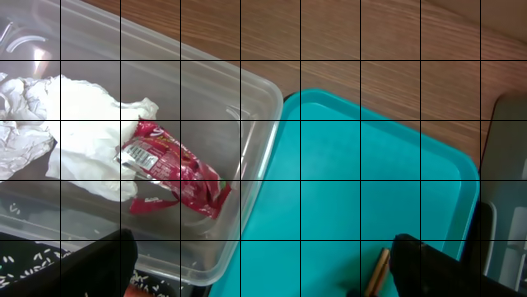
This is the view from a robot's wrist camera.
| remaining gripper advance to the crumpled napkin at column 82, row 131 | 6.7 inches |
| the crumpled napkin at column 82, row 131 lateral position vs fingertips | 7.0 inches left |
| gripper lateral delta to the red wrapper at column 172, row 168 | 3.5 inches left |
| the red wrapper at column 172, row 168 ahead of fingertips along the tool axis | 6.0 inches |
